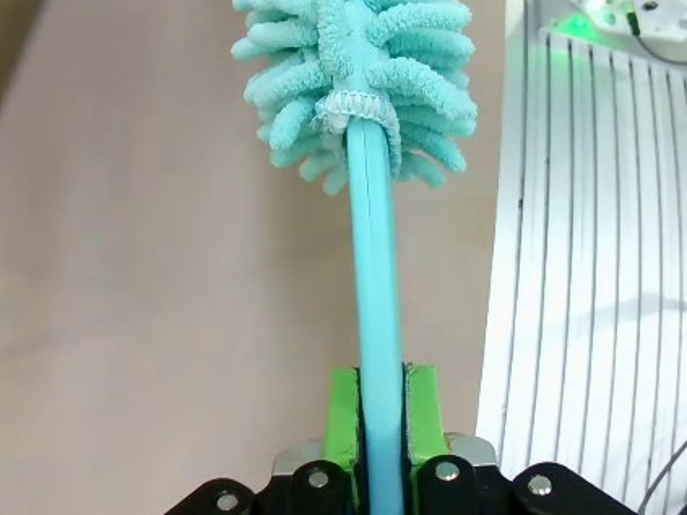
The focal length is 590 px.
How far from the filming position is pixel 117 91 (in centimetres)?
43.2

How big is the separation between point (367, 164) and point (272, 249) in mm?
294

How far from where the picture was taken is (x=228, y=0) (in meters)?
0.462

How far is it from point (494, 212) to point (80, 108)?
1.100 ft

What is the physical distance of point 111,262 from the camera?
1.313 feet

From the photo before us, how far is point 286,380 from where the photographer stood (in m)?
0.396

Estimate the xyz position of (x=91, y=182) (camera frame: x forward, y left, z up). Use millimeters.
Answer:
(412, 189, 55)

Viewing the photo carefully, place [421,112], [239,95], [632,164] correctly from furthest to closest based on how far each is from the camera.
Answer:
[632,164], [239,95], [421,112]

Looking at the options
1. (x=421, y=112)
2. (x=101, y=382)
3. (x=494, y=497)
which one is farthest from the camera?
(x=101, y=382)

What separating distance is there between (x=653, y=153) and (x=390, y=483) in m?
0.661

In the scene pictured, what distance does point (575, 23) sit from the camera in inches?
26.07

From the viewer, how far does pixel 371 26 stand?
5.04 inches

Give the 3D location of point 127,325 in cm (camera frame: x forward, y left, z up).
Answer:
(39.2, 15.0, -4.8)

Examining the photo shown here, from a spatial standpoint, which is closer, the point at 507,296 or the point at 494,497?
the point at 494,497

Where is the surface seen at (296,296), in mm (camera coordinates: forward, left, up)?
(411, 33, -27)

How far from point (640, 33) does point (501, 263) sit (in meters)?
0.380

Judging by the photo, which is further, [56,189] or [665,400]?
[665,400]

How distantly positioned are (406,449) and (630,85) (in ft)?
2.276

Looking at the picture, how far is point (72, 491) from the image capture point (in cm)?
35.9

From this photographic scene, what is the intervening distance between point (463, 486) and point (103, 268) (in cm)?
35.7

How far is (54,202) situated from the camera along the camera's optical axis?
0.405m

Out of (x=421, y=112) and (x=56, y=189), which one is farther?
(x=56, y=189)

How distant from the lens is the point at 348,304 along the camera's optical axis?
414mm
